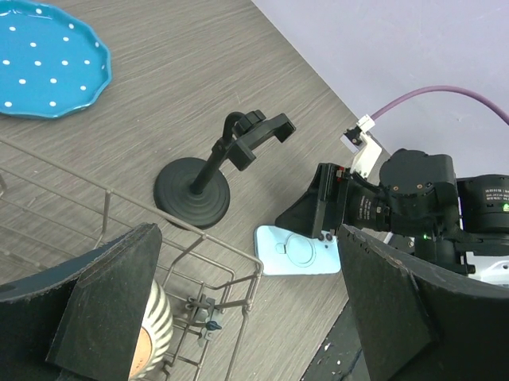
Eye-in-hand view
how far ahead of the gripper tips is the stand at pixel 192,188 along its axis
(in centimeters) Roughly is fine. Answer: Approximately 20cm.
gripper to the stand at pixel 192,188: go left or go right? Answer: Pretty sure it's left.
